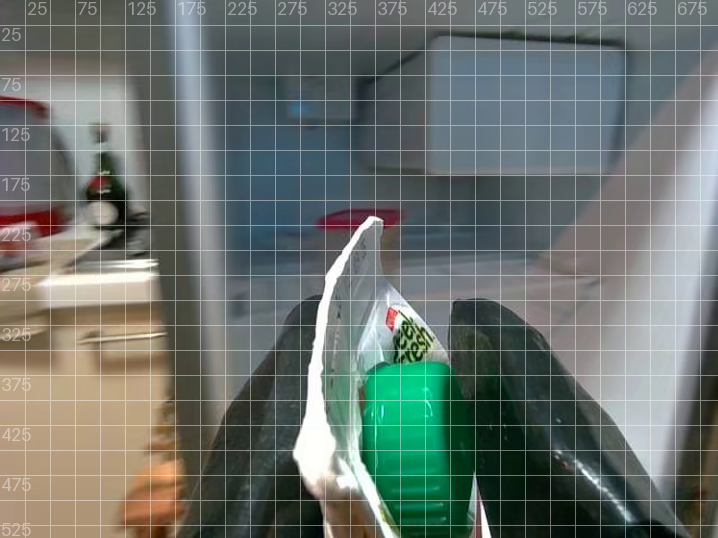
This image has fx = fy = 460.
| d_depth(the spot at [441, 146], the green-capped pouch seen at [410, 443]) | 28.9 cm |
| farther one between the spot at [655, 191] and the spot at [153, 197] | the spot at [655, 191] |
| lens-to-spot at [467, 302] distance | 9.4 cm |
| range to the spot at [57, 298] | 64.1 cm |
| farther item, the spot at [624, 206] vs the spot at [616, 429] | the spot at [624, 206] |
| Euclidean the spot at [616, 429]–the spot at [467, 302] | 3.9 cm |
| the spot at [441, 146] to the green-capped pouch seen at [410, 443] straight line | 32.0 cm |
